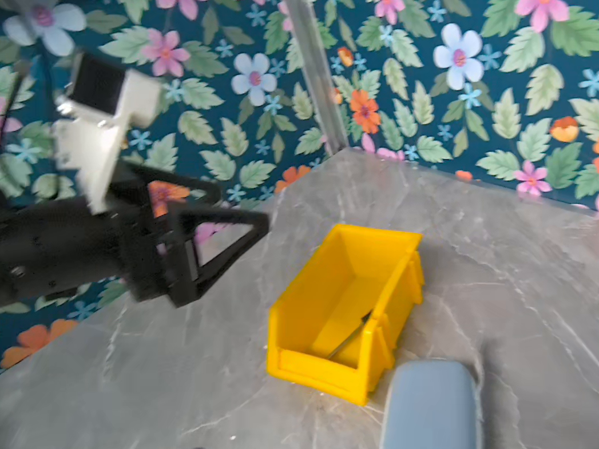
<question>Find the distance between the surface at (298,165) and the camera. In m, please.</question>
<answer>about 0.89 m</answer>
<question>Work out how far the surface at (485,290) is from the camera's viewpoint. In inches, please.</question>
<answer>about 17 in</answer>
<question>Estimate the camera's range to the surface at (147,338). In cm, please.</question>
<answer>about 59 cm</answer>
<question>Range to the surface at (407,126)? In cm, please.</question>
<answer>about 71 cm</answer>
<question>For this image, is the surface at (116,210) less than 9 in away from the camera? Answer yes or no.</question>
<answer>no</answer>
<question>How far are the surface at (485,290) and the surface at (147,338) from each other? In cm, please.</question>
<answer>about 46 cm</answer>
